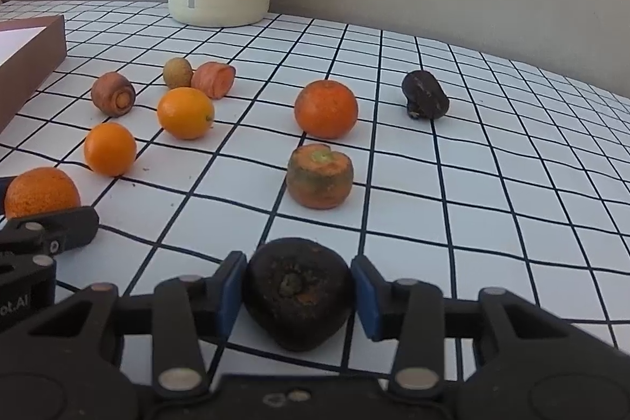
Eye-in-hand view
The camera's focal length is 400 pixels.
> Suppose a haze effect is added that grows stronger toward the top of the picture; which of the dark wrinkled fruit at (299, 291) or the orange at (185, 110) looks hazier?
the orange
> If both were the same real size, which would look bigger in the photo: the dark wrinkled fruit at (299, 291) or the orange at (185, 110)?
the dark wrinkled fruit
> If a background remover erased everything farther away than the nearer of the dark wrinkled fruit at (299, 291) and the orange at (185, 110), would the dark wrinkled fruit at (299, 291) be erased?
no
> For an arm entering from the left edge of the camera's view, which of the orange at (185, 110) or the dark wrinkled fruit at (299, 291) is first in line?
the orange
